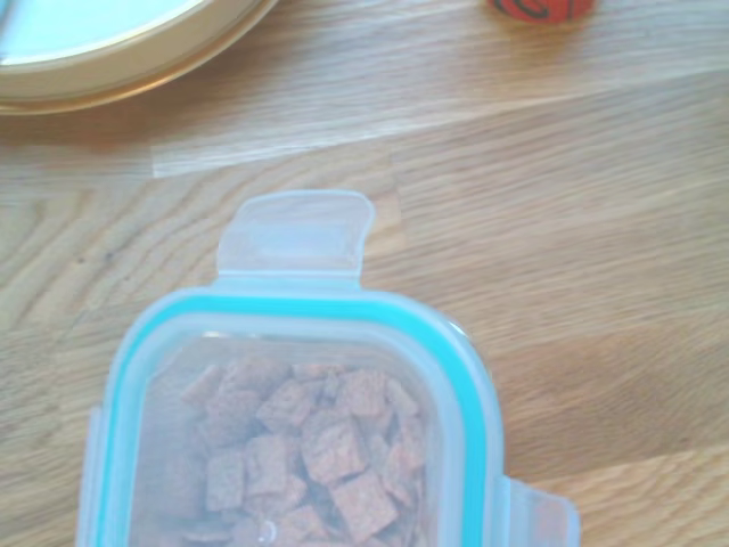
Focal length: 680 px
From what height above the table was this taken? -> The camera is at 28.1 cm.
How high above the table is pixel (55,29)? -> Its height is 4.7 cm.
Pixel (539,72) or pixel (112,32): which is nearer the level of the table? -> Pixel (539,72) is lower.
